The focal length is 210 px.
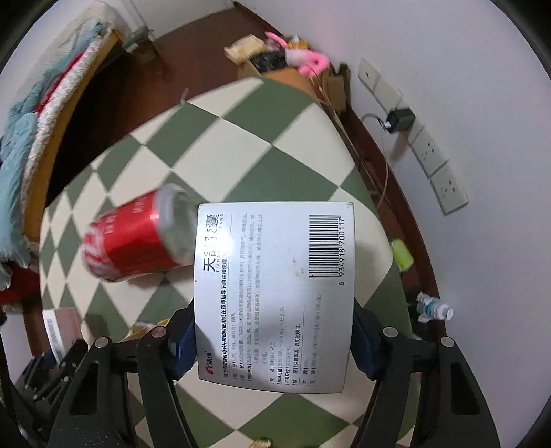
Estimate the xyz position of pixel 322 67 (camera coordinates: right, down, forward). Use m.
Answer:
(0.142, -0.487, 0.471)

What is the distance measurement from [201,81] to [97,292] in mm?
1059

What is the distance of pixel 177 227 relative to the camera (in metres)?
0.133

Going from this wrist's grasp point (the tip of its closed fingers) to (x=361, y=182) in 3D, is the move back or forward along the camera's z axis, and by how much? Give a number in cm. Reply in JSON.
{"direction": "forward", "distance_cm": 4.5}

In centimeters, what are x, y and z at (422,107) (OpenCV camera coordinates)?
(30.3, -25.9, 29.7)

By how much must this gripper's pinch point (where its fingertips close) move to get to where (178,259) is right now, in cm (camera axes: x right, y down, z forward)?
(-6.6, -1.9, 0.5)

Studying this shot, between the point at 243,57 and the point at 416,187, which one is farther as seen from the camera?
the point at 243,57

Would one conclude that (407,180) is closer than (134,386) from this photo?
No

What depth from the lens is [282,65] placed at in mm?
558

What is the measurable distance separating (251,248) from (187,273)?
116 mm

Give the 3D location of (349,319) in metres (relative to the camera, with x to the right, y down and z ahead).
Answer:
(0.031, 0.034, 0.077)

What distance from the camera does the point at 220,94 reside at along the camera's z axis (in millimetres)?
217

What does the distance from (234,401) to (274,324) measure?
0.451 feet

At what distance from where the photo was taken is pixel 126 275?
5.48 inches

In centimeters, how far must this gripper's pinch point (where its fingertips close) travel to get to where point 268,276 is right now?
5.1

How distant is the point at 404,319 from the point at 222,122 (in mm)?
262

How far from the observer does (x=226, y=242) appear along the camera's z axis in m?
0.087

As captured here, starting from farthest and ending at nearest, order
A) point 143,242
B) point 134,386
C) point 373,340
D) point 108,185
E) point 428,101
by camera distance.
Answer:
point 428,101 > point 108,185 > point 134,386 > point 143,242 > point 373,340

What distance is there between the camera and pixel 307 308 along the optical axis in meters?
0.079

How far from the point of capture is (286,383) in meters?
0.075

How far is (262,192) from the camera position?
18.1 centimetres

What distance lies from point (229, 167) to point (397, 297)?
18.9cm

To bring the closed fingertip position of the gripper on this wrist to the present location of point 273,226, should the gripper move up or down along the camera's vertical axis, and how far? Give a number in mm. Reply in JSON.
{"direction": "up", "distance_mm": 39}

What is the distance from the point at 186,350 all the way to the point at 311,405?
5.43 inches

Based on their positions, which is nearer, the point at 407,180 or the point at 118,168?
the point at 118,168

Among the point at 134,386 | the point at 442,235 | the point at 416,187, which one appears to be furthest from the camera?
the point at 416,187

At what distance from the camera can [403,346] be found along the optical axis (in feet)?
0.203
